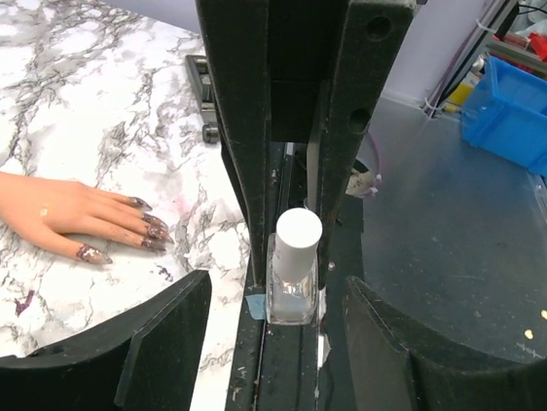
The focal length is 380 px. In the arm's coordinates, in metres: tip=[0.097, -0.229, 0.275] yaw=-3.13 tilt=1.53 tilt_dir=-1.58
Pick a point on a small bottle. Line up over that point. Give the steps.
Small bottle: pixel (292, 247)
Where the gripper would land: (273, 286)
Gap right in the picture ≈ -0.001 m
Gap up in the picture ≈ -0.002 m
Picture right, in the arm's axes = (cos(yaw), sin(yaw)) = (cos(-3.13), sin(-3.13)) = (-1.000, -0.012)
Picture up, in the arm's axes = (-sin(yaw), cos(yaw)) = (0.012, -1.000)
Move = gap right * picture right + gap up * picture up = -0.001 * (-1.000, -0.012) + (-0.002) * (0.012, -1.000) = (0.001, 0.002) m
Goal = tip + move = (0.097, -0.229) + (0.001, 0.002) = (0.098, -0.227) m
Length of the move = sqrt(0.001^2 + 0.002^2) = 0.002 m
Lined up already (within 0.02 m)? 0.002 < 0.02, so yes
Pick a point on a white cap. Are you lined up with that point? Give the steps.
White cap: pixel (299, 224)
Where the gripper would land: (273, 286)
Gap right in the picture ≈ 0.001 m
Gap up in the picture ≈ 0.006 m
Picture right, in the arm's axes = (cos(yaw), sin(yaw)) = (cos(-3.13), sin(-3.13)) = (-1.000, -0.012)
Picture up, in the arm's axes = (-sin(yaw), cos(yaw)) = (0.012, -1.000)
Move = gap right * picture right + gap up * picture up = 0.001 * (-1.000, -0.012) + 0.006 * (0.012, -1.000) = (-0.001, -0.006) m
Goal = tip + move = (0.097, -0.229) + (-0.001, -0.006) = (0.096, -0.235) m
Length of the move = sqrt((-0.001)^2 + (-0.006)^2) = 0.006 m
Lined up (within 0.02 m)? 0.006 < 0.02, so yes
